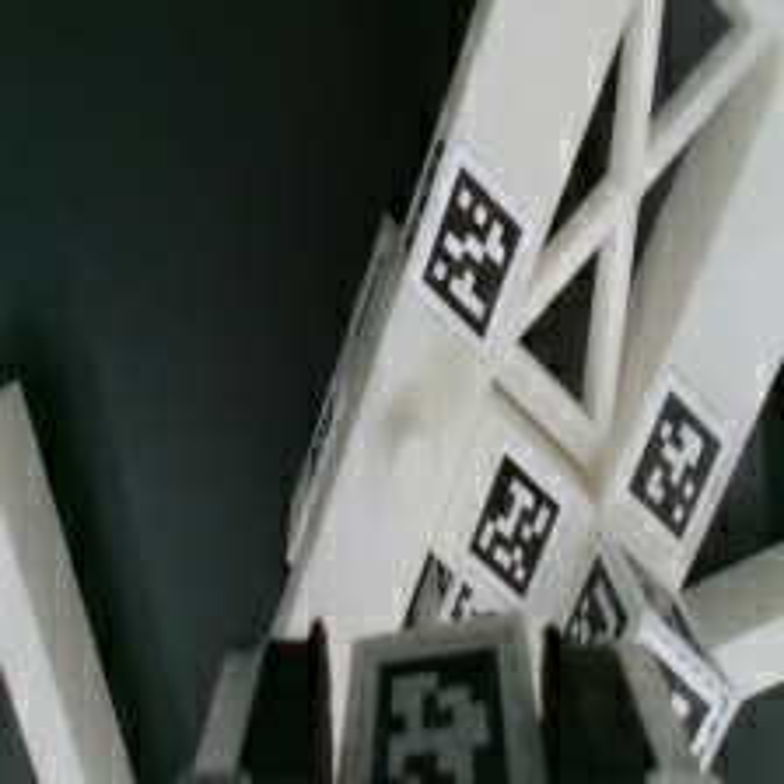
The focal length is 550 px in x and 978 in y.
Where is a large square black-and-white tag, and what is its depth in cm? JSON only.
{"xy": [470, 246], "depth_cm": 14.6}
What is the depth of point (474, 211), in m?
0.144
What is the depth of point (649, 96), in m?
0.149
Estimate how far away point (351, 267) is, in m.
0.246
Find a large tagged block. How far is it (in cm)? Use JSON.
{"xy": [617, 600], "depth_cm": 14.5}
